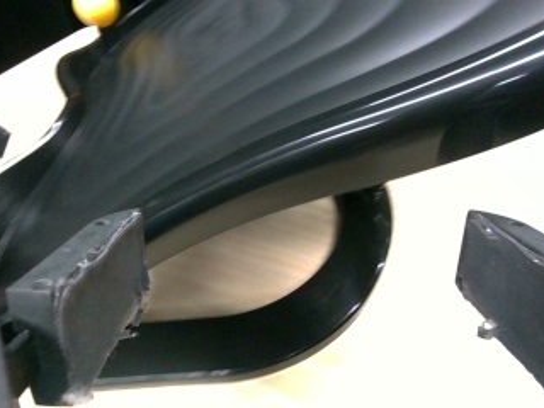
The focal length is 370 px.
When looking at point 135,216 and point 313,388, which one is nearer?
point 135,216

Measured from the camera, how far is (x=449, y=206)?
307 mm

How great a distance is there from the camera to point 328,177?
115 millimetres

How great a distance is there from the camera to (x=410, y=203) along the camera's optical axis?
1.024 ft

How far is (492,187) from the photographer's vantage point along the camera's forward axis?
31.8 centimetres

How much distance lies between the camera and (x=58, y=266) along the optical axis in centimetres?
6.8

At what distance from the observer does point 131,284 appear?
87 millimetres

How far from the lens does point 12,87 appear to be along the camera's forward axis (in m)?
0.491

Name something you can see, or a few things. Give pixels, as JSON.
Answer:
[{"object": "board", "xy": [266, 94]}]

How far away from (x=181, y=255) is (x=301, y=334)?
0.112 m

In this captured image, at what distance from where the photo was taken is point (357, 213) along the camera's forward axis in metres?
0.303

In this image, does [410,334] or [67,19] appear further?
[67,19]

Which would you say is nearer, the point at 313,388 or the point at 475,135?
the point at 475,135

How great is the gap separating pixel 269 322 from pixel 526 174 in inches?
10.31

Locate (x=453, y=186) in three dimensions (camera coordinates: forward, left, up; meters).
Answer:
(0.322, -0.158, 0.016)

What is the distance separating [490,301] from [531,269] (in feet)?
0.052

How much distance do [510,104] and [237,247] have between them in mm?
223

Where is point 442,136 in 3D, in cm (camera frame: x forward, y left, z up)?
(10.4, -4.8, 1.9)
